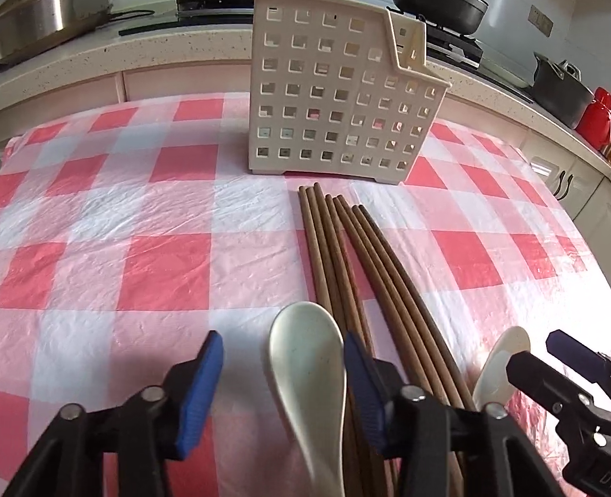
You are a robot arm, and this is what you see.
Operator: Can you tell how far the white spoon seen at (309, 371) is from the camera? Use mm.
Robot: approx. 129 millimetres
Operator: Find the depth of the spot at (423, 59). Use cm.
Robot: approx. 20.6 centimetres
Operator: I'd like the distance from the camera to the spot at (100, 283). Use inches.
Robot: approx. 5.9 inches
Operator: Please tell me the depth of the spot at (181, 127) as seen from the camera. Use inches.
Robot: approx. 10.9 inches
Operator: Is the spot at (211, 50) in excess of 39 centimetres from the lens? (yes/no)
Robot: no
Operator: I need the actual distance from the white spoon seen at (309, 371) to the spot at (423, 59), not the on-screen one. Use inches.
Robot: approx. 10.2 inches
